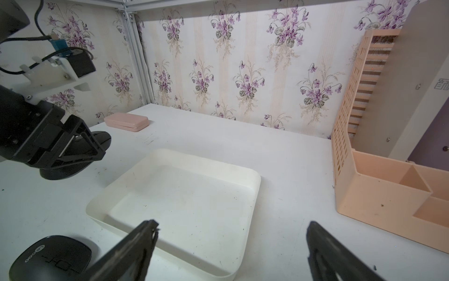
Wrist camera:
1. Looking down from my wrist, is the tray seen at [197, 194] off to my left? Reply YES or NO.
YES
2. I'm teleoperating. How do I nudge the gripper in its own frame to get to the black mouse? A rough figure will do.
left: 24 centimeters, down: 15 centimeters and forward: 7 centimeters
3. How far off is the tray seen at [197, 194] from whoever took this picture? A rough figure will do.
33 centimeters
